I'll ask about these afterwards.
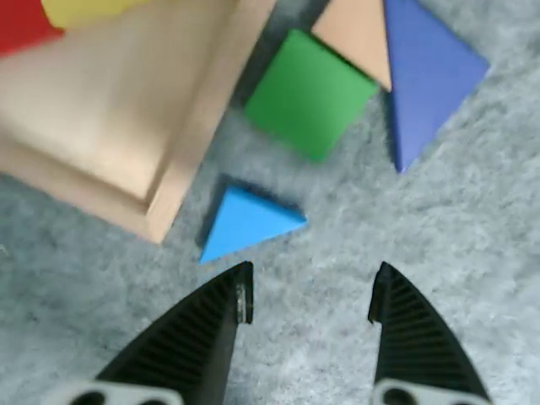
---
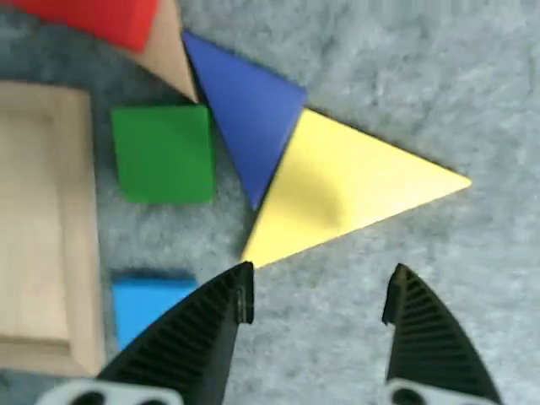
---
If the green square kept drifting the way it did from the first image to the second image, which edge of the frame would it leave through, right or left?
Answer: Left
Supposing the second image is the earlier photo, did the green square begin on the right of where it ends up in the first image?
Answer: No
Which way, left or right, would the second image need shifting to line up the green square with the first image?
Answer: Right
